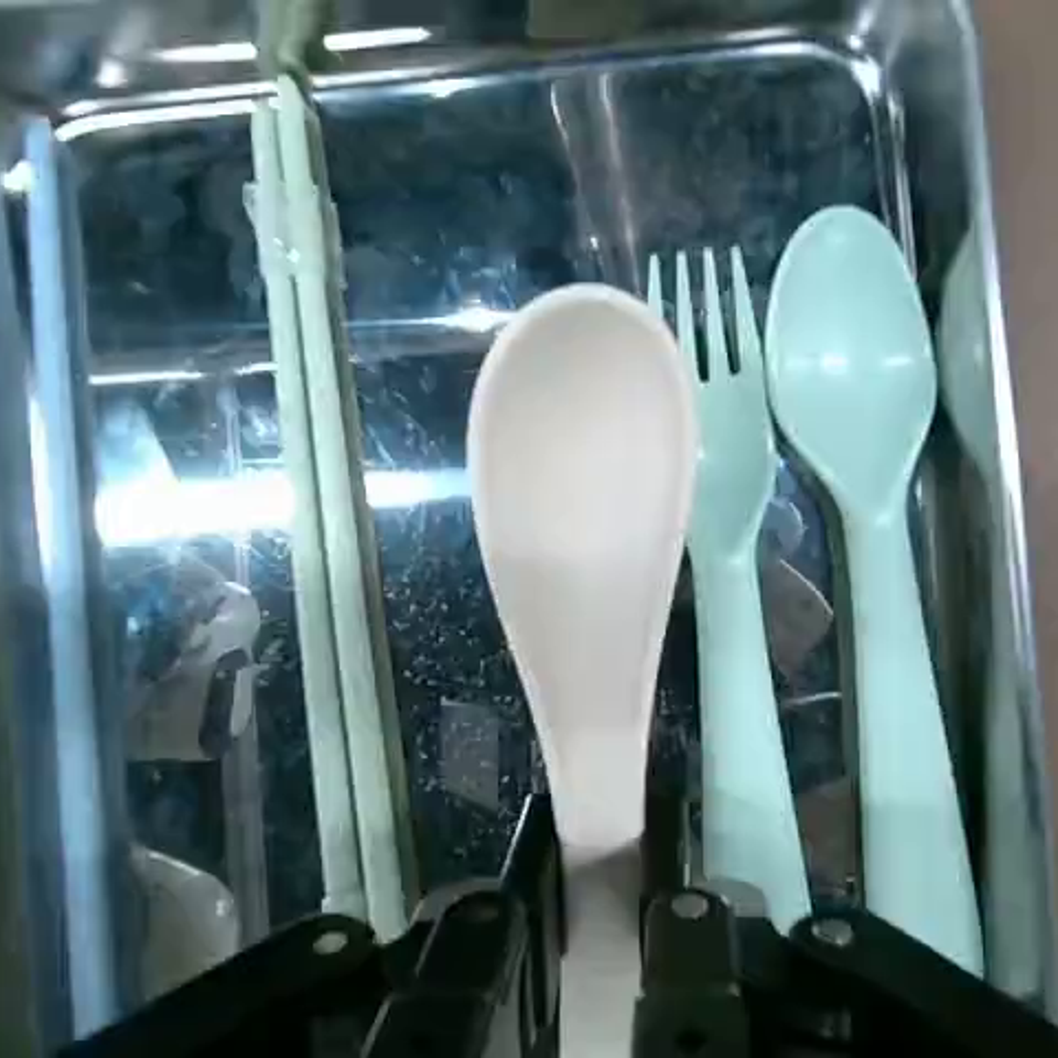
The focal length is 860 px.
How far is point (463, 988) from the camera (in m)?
0.09
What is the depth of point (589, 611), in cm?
14.1
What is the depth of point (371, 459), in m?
0.18
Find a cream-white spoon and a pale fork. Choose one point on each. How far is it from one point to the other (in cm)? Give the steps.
Cream-white spoon: at (585, 532), depth ≈ 14.0 cm
Pale fork: at (724, 574), depth ≈ 17.0 cm
Offset in the image plane ≈ 2.6 cm
Depth offset = 17.0 − 14.0 = 3.0 cm
Distance = √(offset in the image plane² + depth offset²) = √(2.6² + 3.0²) = 4.0 cm
